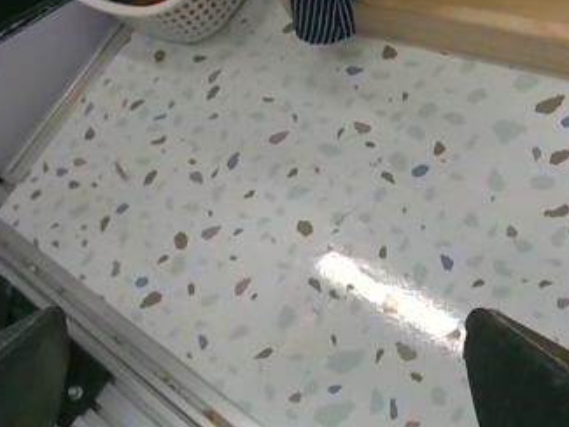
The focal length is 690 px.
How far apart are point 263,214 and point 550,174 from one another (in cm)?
26.4

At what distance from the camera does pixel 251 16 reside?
0.81 meters

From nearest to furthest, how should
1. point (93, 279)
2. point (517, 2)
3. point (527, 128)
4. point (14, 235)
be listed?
point (527, 128) < point (517, 2) < point (93, 279) < point (14, 235)

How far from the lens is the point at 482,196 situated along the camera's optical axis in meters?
0.59

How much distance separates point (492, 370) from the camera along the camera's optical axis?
0.13 metres

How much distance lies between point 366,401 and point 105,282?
0.32m

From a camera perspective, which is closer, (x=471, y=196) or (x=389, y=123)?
(x=471, y=196)

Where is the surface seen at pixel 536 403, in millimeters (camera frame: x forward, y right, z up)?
(109, 40, -30)

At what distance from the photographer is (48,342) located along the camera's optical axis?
5.29 inches

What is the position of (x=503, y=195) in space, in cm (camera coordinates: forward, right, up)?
(58.5, 18.4, 1.5)

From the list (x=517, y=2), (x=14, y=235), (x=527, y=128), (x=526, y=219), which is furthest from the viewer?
(x=14, y=235)

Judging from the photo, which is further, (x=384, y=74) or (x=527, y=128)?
(x=384, y=74)

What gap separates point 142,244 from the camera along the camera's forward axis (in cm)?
72.2

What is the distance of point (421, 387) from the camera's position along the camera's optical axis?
0.54 metres

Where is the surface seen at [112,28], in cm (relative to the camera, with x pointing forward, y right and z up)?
(91.8, -22.8, 24.4)

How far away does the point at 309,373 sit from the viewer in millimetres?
581

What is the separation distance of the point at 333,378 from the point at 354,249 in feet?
0.39

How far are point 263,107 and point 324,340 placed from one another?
27.3 centimetres

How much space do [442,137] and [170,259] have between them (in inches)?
11.46

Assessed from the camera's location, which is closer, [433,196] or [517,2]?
[433,196]

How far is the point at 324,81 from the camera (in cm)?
72.2

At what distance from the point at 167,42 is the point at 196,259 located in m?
0.31

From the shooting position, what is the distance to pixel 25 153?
2.882ft
